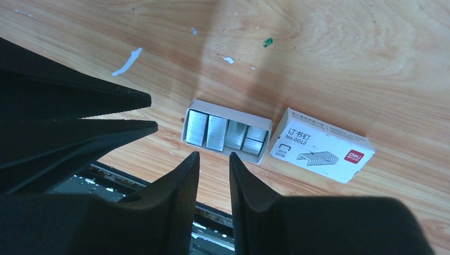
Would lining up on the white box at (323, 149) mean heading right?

yes

